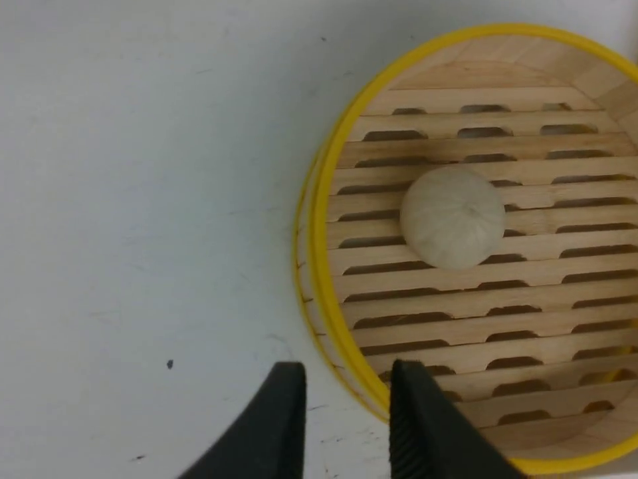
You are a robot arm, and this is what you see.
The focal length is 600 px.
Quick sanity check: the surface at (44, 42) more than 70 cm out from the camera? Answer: No
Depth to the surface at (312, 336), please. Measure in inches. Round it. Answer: 12 in
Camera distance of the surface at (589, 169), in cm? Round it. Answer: 34 cm
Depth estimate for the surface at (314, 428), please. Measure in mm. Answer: 310 mm
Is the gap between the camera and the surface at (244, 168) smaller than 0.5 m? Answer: Yes
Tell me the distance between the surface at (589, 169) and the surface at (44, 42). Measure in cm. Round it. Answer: 30 cm
